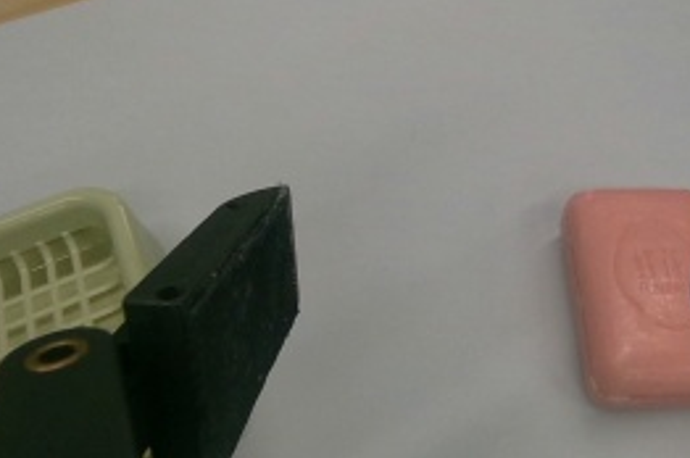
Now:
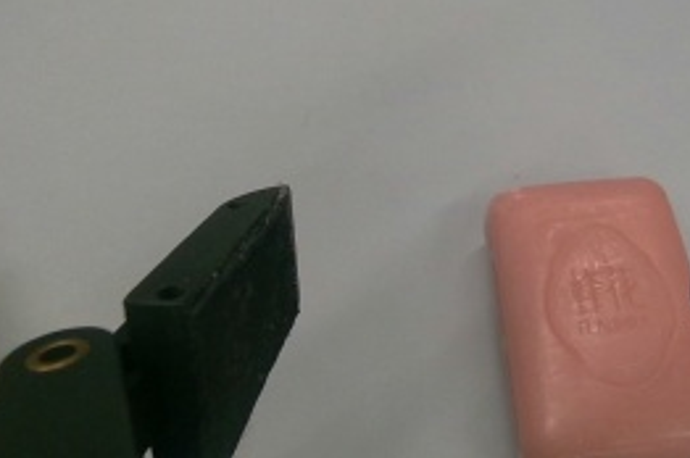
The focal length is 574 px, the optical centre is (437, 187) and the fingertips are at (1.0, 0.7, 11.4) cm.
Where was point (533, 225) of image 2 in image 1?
[604, 215]
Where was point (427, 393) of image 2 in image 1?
[513, 341]
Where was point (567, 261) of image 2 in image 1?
[631, 242]
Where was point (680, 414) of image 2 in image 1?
out of view
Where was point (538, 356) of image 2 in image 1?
[609, 305]
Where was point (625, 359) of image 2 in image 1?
[674, 311]
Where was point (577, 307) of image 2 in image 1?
[638, 273]
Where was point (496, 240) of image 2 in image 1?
[573, 227]
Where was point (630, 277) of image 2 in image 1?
[678, 256]
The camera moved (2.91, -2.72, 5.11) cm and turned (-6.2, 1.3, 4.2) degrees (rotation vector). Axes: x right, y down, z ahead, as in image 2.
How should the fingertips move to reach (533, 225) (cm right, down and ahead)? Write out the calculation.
Match in image 1: (604, 215)
Lens distortion: small
Corrected for the turn = (604, 215) rotated by (6.2, -1.3, -4.2) degrees = (590, 141)
Parallax in y = 141 − 225 = -84 px
Pixels from centre = 141 − 187 = -46 px
Depth = (focal length × move down − pixels from centre × move ahead) ÷ parallax = (574 × (-2.72) − (-46) × 5.11) ÷ (-84) = (-1561.28 − (-235.06)) ÷ (-84) = -1326.22 ÷ (-84) = 15.8 cm
Right of the camera = (x − centre x) × depth ÷ focal length = (533 − 437) × 15.8 ÷ 574 = 2.6 cm
Down from the camera = (y − centre y) × depth ÷ focal length = (225 − 187) × 15.8 ÷ 574 = 1.0 cm
Offset = (right, down, depth) − fingertips = (2.6, 1.0, 15.8) − (1.0, 0.7, 11.4) = (1.6, 0.3, 4.4) cm
Between the fingers? no
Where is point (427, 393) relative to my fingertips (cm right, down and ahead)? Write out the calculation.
Match in image 1: (513, 341)
Lens distortion: small
Corrected for the turn = (513, 341) rotated by (6.2, -1.3, -4.2) degrees = (507, 270)
Parallax in y = 270 − 393 = -123 px
Pixels from centre = 270 − 187 = 83 px
Depth = (focal length × move down − pixels from centre × move ahead) ÷ parallax = (574 × (-2.72) − 83 × 5.11) ÷ (-123) = (-1561.28 − 424.13) ÷ (-123) = -1985.41 ÷ (-123) = 16.1 cm
Right of the camera = (x − centre x) × depth ÷ focal length = (427 − 437) × 16.1 ÷ 574 = -0.3 cm
Down from the camera = (y − centre y) × depth ÷ focal length = (393 − 187) × 16.1 ÷ 574 = 5.8 cm
Offset = (right, down, depth) − fingertips = (-0.3, 5.8, 16.1) − (1.0, 0.7, 11.4) = (-1.3, 5.1, 4.7) cm
Between the fingers? no
